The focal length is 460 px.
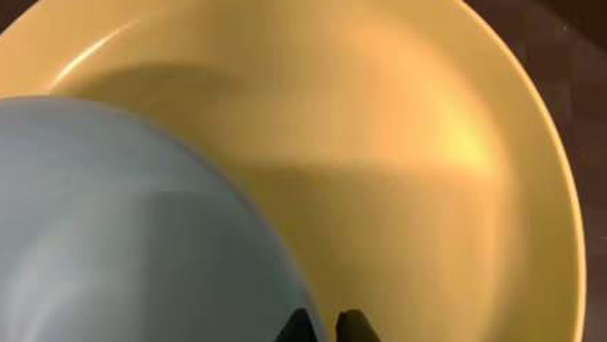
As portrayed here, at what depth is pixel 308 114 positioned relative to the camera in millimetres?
144

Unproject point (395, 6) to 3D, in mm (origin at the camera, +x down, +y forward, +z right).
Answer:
(-49, 135, 27)

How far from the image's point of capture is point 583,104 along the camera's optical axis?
0.130m

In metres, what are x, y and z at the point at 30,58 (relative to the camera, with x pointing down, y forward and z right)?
(-0.036, 0.151, -0.089)

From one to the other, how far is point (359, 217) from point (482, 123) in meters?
0.045

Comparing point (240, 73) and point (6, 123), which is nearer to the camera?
point (6, 123)

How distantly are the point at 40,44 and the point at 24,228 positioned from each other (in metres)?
0.060

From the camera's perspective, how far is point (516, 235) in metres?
0.124

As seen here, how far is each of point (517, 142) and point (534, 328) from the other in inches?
1.99

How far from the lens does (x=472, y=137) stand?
12.9cm

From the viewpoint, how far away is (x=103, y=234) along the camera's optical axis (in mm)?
136

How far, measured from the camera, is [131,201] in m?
0.135

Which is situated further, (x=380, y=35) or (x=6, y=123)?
(x=380, y=35)

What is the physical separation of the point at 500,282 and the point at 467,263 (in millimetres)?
10

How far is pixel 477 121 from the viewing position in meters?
0.129

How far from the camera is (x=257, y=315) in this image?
124 millimetres

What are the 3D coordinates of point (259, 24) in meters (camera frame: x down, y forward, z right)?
(-0.048, 0.150, -0.014)

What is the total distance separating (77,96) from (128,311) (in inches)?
2.91

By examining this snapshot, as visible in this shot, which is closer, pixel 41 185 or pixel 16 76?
pixel 41 185

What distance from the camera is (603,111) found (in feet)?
0.420
